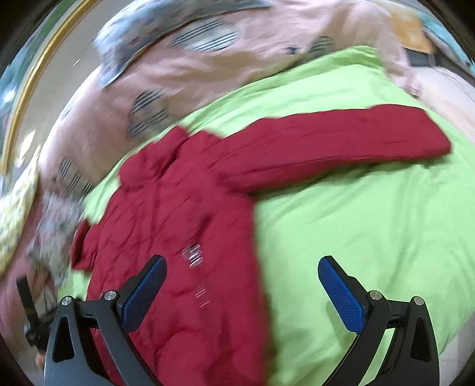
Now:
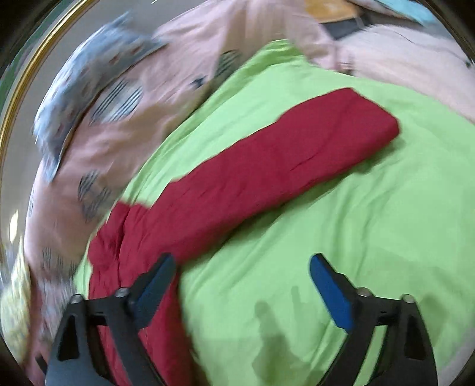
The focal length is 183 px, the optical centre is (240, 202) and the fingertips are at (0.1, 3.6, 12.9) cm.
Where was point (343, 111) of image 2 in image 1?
[419, 123]
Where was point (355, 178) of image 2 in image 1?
[421, 168]
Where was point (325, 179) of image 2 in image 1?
[404, 160]
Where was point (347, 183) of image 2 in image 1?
[416, 168]
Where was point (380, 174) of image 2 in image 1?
[435, 172]
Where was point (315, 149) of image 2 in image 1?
[400, 137]
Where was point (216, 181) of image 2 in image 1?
[315, 130]
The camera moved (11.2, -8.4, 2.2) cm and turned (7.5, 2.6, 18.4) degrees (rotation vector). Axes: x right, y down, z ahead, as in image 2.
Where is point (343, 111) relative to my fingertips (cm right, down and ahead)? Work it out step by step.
Same point in image 1: (419, 123)
Lens distortion: too large to triangulate
Depth by eye: about 18.8 cm
Right of the camera: about 13.4 cm
Down from the camera: about -11.7 cm
From the fingertips = (right, down, depth) - fingertips = (13.4, -11.7, 18.8) - (0.1, 3.6, 12.9) = (13.3, -15.3, 5.9) cm
Between the fingers? no
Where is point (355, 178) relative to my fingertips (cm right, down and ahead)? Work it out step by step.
Same point in image 1: (421, 168)
Lens distortion: too large to triangulate
Depth by eye: about 16.8 cm
Right of the camera: about 12.4 cm
Down from the camera: about -2.6 cm
From the fingertips = (right, down, depth) - fingertips = (12.4, -2.6, 16.8) - (0.1, 3.6, 12.9) = (12.3, -6.2, 3.9) cm
Between the fingers? no
